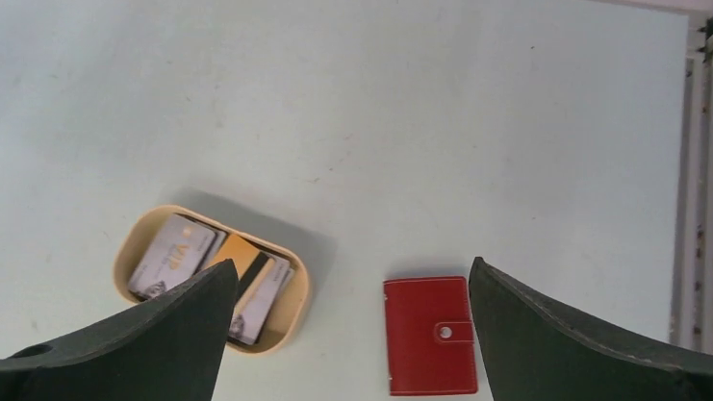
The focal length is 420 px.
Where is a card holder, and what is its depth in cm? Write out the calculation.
Location: (431, 334)
Endpoints: (426, 277), (434, 394)
Span in the image = sqrt((434 - 426)^2 + (394 - 277)^2) = 117 px
Actual span: about 10.3 cm
Depth = focal length * actual span / span in the image = 420 * 10.3 / 117 = 37.0 cm
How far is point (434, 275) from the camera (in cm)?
41.3
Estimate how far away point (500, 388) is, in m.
0.117
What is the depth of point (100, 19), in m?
0.544
